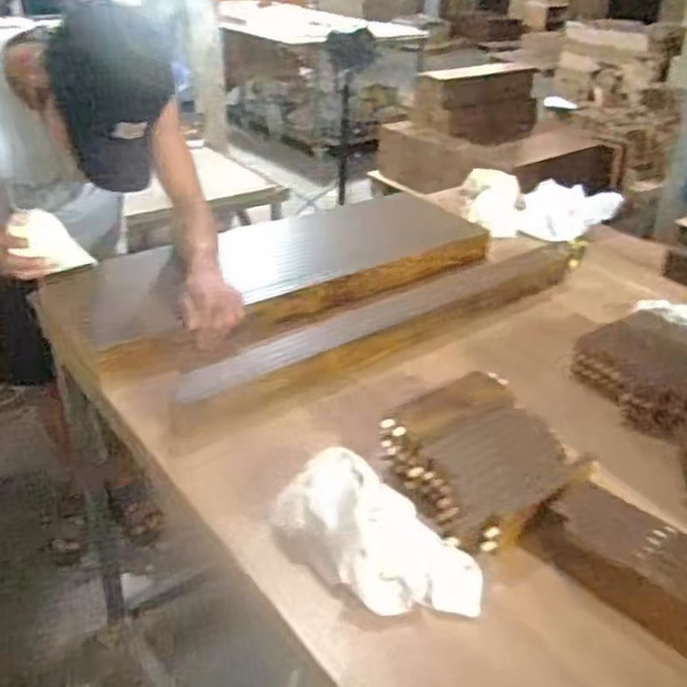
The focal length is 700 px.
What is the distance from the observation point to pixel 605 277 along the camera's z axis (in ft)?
4.73

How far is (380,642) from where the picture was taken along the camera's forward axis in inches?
27.55

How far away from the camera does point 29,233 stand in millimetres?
1131

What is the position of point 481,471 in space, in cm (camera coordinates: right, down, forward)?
(17.0, 15.8, 86.0)

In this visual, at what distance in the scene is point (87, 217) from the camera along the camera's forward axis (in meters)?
1.37

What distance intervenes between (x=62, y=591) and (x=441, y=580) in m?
1.30

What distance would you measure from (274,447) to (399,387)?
0.766 ft

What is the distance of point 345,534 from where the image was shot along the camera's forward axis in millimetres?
738

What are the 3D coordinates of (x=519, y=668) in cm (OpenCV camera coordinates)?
(17.3, 31.9, 68.8)

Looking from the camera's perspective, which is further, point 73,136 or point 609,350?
point 73,136

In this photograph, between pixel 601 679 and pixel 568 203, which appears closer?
pixel 601 679

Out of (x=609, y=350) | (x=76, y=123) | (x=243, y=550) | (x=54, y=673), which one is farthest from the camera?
(x=54, y=673)

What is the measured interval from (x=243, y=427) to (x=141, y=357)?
199mm

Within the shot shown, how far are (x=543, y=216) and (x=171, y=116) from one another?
869 mm

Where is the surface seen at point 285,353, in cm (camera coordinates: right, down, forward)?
(-9.2, 1.6, 112.1)

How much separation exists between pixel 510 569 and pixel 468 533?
58 mm

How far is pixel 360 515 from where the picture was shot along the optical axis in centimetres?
75.5

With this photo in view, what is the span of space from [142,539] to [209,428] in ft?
3.55

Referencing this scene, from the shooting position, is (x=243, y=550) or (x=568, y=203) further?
(x=568, y=203)

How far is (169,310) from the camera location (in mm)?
1139

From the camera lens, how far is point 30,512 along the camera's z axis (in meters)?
2.07

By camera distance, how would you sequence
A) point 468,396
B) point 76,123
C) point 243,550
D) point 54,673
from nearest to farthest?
1. point 243,550
2. point 468,396
3. point 76,123
4. point 54,673

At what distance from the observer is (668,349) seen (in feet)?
3.61
